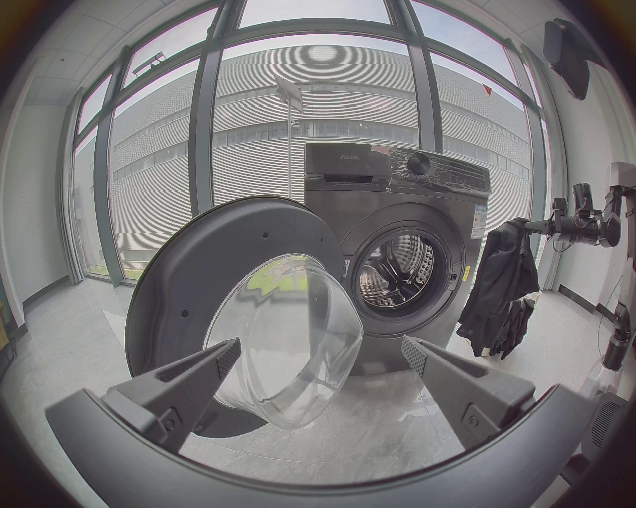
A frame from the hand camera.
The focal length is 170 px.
> Find the depth of pixel (180,179). (Unit: centimeters) Tell me briefly.
92.0cm.
> Find the depth of pixel (371,100). (Unit: centimeters) Tell me briefly.
84.8cm.
> Find the depth of pixel (395,329). (Unit: centimeters) Tell me briefly.
54.1cm.
> Find the depth of pixel (366,211). (Unit: centimeters) Tell me briefly.
42.5cm.
> Find the depth of pixel (326,190). (Unit: centimeters) Tell me briefly.
41.2cm.
> Find the depth of pixel (422,388). (Unit: centimeters) Tell me briefly.
52.3cm.
